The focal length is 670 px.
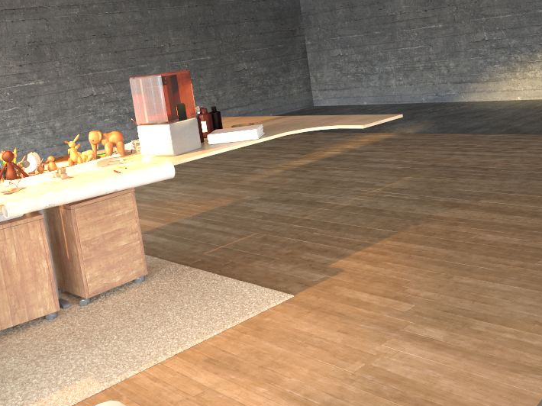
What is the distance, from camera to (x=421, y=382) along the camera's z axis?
8.30 feet

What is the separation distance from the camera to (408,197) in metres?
5.07

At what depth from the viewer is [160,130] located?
3734 millimetres

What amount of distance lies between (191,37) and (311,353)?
29.6 ft

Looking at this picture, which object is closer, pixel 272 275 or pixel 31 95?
pixel 272 275

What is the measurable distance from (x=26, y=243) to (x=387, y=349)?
6.19ft

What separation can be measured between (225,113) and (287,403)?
9515 mm

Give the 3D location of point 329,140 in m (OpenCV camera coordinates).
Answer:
(0.71, -0.76, 8.18)

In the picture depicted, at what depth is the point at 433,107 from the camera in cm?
1049

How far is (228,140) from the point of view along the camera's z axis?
3936 millimetres

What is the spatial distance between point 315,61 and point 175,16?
3.14 metres

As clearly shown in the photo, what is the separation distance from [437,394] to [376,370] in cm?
28

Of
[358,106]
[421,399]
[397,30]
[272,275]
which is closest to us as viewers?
[421,399]

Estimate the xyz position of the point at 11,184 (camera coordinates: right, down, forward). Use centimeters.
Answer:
(-126, -9, 330)

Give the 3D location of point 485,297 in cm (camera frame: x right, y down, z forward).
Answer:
(98, 43, 316)

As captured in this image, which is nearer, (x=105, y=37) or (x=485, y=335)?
(x=485, y=335)

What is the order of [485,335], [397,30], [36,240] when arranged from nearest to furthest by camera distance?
[485,335] < [36,240] < [397,30]

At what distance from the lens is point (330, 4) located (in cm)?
1212

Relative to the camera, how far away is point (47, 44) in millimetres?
9507

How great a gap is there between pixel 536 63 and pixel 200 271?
735 cm

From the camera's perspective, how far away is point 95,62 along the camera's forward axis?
10.0 m

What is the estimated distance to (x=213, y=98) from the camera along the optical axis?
37.8 ft

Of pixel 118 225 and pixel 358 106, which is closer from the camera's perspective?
pixel 118 225
